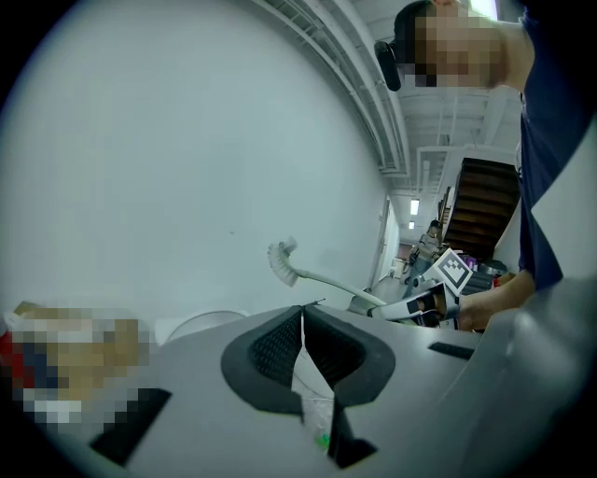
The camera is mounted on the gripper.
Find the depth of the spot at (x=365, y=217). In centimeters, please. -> Roughly 180 cm.
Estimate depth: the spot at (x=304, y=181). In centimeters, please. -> Maybe 86 cm.
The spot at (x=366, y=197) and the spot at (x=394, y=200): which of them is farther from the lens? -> The spot at (x=394, y=200) is farther.
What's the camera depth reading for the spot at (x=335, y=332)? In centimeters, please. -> The depth is 7 cm.
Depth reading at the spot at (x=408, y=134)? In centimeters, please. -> The camera is 146 cm from the spot at (x=408, y=134).
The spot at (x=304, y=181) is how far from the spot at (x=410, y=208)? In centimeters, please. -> I'd say 401 cm.
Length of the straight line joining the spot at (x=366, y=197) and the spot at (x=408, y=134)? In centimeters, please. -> About 117 cm, straight-line.
